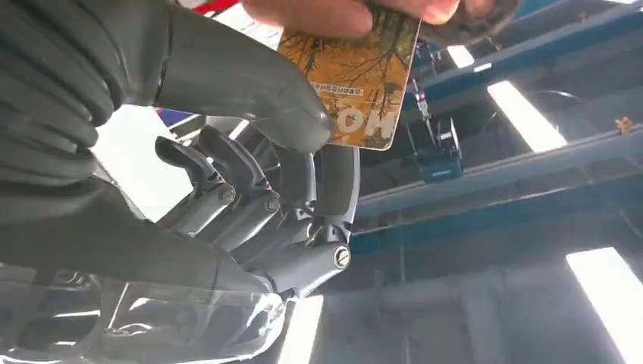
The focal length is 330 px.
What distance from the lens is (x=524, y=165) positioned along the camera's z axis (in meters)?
2.14

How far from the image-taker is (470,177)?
7.421ft
